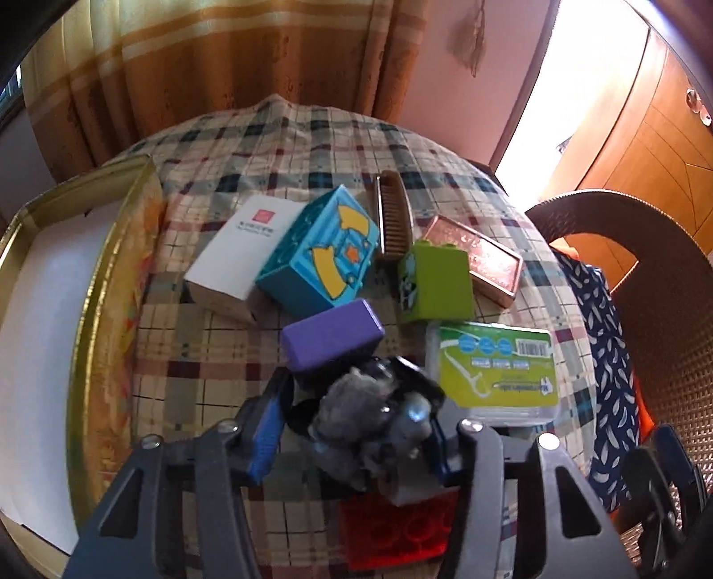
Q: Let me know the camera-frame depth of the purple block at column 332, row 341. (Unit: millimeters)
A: About 102 millimeters.
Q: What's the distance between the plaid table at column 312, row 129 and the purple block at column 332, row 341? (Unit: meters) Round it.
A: About 0.25 meters.
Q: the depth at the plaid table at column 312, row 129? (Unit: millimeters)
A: About 248 millimeters.
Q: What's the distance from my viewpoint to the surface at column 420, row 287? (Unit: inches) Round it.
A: About 5 inches.
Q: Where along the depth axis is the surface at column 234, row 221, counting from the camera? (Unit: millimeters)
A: About 144 millimeters.
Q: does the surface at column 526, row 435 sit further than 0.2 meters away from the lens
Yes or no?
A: No.
